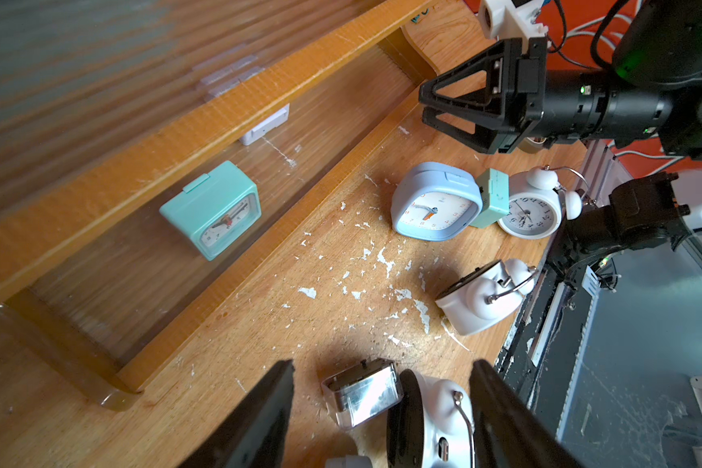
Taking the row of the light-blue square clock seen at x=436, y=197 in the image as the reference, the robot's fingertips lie below it.
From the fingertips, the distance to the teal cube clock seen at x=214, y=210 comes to 0.166 meters.
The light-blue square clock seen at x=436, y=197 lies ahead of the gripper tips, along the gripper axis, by 0.214 meters.
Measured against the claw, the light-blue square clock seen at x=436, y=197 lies right.
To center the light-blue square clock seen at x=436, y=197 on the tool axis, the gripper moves 0.065 meters to the right and 0.027 meters down.
